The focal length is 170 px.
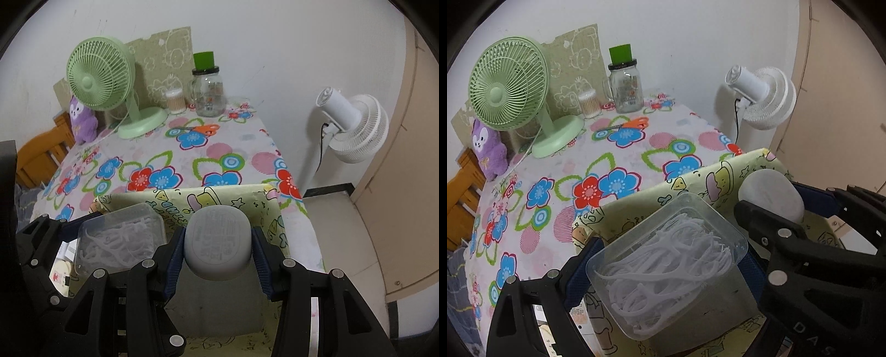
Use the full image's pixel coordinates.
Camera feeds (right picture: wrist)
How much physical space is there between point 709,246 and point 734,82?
0.590 metres

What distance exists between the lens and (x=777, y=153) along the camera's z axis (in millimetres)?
1092

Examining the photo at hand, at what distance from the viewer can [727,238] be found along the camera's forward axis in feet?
0.325

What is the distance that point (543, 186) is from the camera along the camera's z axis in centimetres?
27.6

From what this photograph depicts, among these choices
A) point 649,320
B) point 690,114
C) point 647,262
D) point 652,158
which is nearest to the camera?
point 649,320

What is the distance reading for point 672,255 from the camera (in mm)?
93

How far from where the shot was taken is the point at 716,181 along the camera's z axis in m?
0.150

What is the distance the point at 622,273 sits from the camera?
0.087 metres

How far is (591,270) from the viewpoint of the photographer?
0.085m

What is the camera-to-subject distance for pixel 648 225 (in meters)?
0.107

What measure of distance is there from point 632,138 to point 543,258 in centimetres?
28.2

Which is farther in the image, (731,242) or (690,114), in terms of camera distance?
(690,114)

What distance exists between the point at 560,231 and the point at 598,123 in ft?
0.994

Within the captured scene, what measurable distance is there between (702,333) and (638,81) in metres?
0.497

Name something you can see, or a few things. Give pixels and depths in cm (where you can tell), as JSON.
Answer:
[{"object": "green fan", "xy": [508, 85]}, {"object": "cartoon-print box", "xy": [694, 176], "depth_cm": 13.6}]

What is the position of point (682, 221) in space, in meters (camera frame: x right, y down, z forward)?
(0.009, 0.019, 0.107)

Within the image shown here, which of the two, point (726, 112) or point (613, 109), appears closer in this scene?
point (613, 109)

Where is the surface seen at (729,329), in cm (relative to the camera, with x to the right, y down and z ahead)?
(6.6, 14.7, 12.8)
